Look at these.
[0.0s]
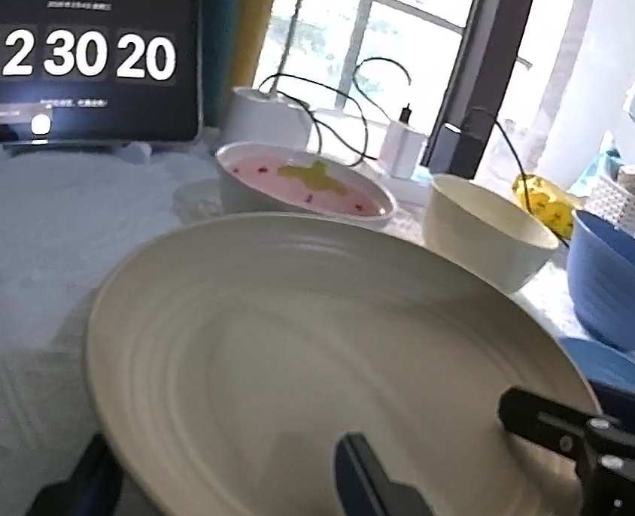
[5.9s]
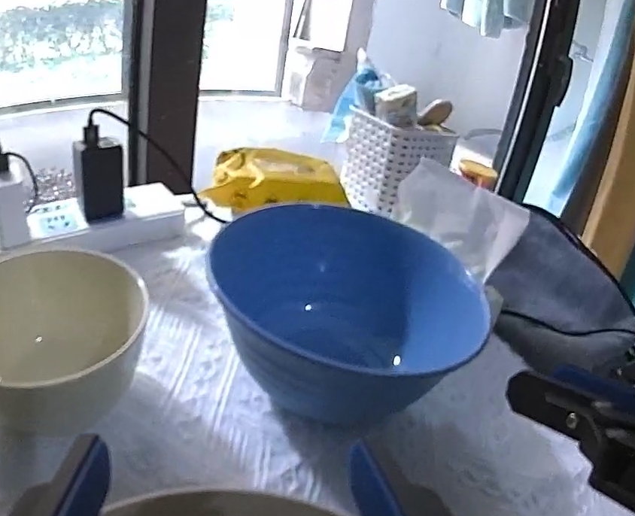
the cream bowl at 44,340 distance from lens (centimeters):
25.2
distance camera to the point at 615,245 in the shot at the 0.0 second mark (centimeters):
44.0
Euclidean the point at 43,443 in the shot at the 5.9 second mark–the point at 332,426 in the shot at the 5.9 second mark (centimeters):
16.9
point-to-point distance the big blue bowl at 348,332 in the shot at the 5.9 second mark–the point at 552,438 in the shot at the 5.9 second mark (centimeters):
17.4
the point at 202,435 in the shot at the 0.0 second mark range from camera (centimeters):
12.3
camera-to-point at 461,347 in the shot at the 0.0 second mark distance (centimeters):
20.0
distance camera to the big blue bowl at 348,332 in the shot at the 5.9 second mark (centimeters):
32.8
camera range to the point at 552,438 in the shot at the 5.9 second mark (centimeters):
28.7
